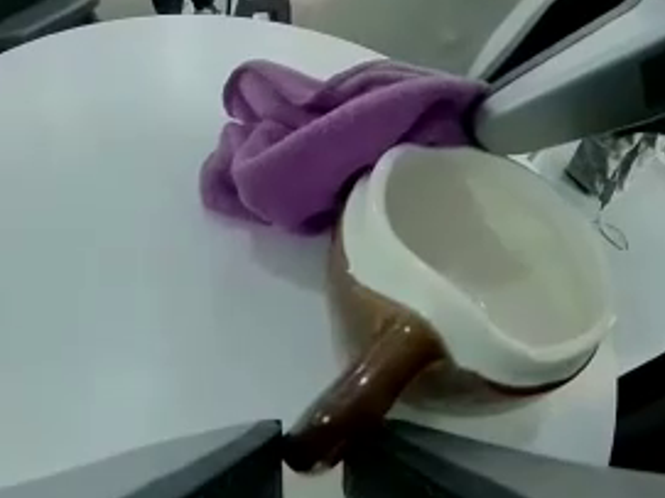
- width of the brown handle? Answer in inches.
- 0.6 inches
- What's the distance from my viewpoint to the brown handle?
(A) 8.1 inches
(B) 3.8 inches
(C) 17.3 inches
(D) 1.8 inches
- B
